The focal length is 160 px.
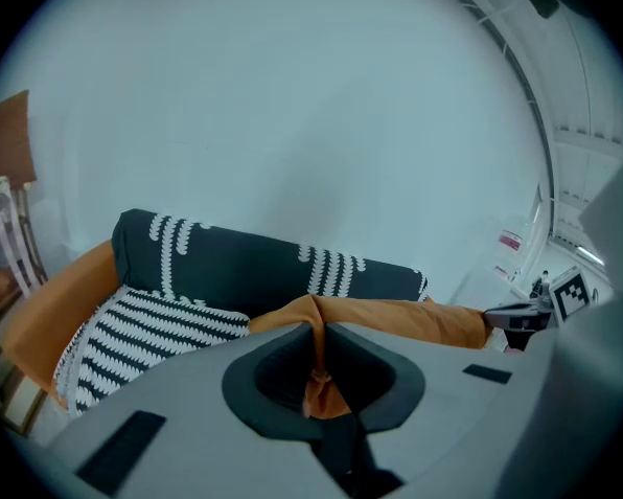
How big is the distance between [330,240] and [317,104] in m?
0.53

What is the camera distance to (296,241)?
650mm

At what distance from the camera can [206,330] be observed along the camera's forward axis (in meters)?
0.46

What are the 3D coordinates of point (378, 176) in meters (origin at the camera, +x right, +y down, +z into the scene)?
(0.274, -0.298, 0.578)

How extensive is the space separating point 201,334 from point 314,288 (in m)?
0.45

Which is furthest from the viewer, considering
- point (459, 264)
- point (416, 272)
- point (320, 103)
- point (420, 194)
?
point (459, 264)

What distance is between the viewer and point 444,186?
2.108 ft

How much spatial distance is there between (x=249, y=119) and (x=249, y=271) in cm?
54.8

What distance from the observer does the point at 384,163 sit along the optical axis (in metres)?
0.56

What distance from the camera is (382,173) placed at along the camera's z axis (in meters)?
0.57

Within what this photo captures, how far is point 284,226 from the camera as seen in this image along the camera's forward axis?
61.4 centimetres

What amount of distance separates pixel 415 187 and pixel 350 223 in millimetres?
362

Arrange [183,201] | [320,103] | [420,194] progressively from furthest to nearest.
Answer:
[420,194] → [183,201] → [320,103]

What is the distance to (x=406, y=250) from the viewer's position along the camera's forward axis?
768mm

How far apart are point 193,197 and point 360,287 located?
2.581 ft

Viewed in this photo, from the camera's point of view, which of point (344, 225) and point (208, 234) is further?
point (344, 225)

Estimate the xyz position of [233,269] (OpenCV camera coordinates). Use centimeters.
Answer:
(-29.8, 7.7, 57.3)

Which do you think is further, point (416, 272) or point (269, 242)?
point (416, 272)

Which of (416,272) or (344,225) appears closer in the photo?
(344,225)

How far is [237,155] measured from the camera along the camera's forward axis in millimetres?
472

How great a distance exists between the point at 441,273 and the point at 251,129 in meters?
1.35

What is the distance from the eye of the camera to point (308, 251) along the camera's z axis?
2.122 ft

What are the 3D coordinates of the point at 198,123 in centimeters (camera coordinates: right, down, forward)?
(-40.1, -43.5, 39.5)
